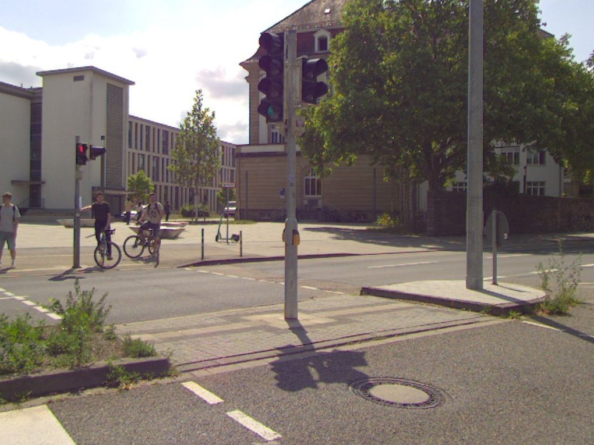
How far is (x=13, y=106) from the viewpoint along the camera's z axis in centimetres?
4808

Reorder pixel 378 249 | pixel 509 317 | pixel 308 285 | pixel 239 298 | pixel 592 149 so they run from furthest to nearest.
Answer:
1. pixel 592 149
2. pixel 378 249
3. pixel 308 285
4. pixel 239 298
5. pixel 509 317

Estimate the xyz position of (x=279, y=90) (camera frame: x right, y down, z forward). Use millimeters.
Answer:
(-232, -1614, 7240)

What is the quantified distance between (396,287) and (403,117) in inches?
895

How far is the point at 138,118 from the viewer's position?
74938 millimetres

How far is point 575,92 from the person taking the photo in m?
31.1

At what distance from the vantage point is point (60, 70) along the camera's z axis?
48.4 metres

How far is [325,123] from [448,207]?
7.98 metres

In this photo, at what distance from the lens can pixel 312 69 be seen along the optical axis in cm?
706

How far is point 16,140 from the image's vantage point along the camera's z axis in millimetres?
48600

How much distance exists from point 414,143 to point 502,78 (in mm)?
6678

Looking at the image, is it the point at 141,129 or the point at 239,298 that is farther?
the point at 141,129

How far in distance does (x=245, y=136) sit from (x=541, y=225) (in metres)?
27.9

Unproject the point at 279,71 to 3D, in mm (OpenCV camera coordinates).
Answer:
(-223, -1800, 7040)

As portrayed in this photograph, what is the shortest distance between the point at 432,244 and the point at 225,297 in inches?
649

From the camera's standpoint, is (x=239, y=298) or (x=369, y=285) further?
(x=369, y=285)

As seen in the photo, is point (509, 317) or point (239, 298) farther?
point (239, 298)

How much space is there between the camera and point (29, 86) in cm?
4889

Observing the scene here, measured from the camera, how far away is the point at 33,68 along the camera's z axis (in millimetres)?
48669

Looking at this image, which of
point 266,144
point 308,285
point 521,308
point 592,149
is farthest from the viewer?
point 266,144

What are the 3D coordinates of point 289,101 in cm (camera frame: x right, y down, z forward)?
(-10, -146, 717)

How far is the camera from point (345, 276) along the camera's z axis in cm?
1202

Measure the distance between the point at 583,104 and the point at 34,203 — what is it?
43.0 m
